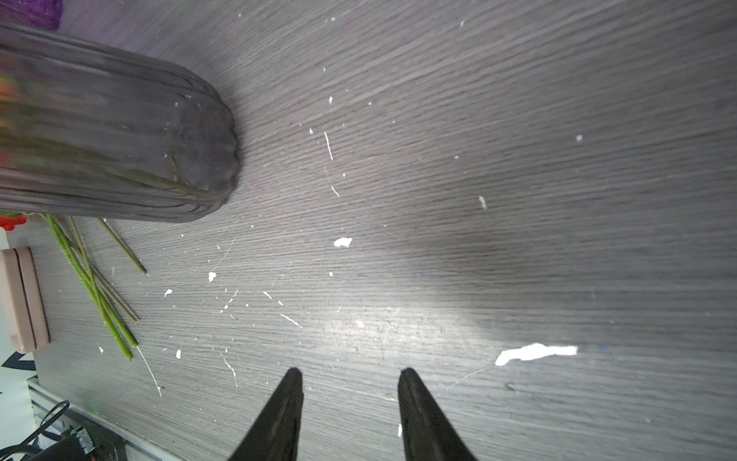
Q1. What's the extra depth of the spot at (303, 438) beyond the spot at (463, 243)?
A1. 70 millimetres

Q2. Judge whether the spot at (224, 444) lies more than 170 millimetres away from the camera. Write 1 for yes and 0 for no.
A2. 1

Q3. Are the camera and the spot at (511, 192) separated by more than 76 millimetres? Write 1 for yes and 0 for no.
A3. 1

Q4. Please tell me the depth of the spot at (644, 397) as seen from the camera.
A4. 107 millimetres

